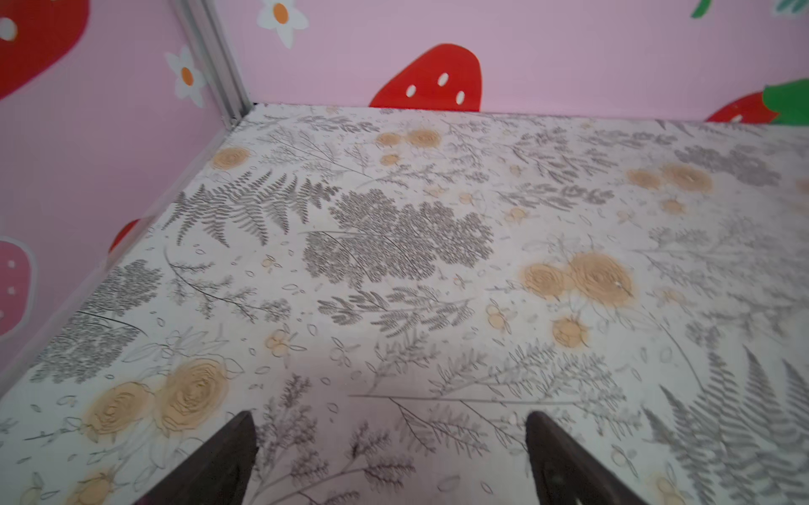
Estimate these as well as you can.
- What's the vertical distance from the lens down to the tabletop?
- It's 16.6 cm up.
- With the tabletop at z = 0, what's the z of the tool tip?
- The tips are 6.1 cm up.
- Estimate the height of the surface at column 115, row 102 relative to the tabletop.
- It's 4.8 cm up.
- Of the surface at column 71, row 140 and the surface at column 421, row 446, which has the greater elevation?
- The surface at column 71, row 140 is higher.
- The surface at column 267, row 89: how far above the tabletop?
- Its height is 1.9 cm.
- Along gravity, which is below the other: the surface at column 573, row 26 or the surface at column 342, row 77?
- It's the surface at column 342, row 77.
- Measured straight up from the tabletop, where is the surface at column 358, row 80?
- It's 2.5 cm up.
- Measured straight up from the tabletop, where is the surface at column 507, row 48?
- It's 4.9 cm up.
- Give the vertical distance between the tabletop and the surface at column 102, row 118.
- Its height is 4.3 cm.
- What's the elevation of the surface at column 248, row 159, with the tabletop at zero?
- Its height is 0.0 cm.
